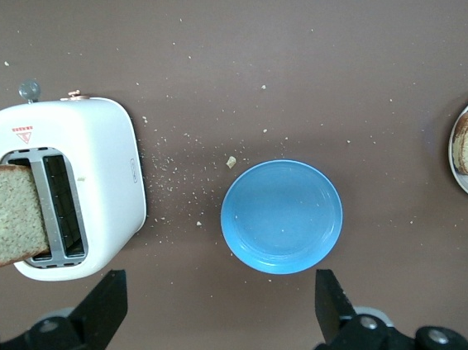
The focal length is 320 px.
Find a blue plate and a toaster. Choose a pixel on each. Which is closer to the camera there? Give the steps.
Blue plate: at (281, 209), depth: about 53.9 cm
Toaster: at (77, 143), depth: about 36.7 cm
Compare the depths: 36.7 < 53.9
Closer: toaster
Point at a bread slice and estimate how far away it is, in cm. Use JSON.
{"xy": [11, 236], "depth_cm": 34.7}
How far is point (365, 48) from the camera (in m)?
0.49
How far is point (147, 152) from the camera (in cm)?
53.0
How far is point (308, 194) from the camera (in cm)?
52.9
